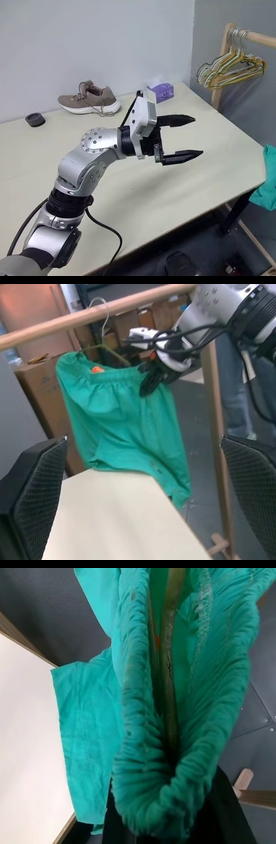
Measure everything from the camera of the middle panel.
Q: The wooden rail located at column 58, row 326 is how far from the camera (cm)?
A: Approximately 43.8 cm
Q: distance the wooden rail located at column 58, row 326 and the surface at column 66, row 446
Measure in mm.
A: Approximately 411 mm
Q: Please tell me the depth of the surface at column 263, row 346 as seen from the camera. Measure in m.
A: Approximately 0.295 m
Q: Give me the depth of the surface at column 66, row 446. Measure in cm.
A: Approximately 10.1 cm
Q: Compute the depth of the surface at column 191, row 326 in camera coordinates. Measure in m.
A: Approximately 0.340 m
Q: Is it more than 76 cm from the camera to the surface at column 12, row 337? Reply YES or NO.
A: NO
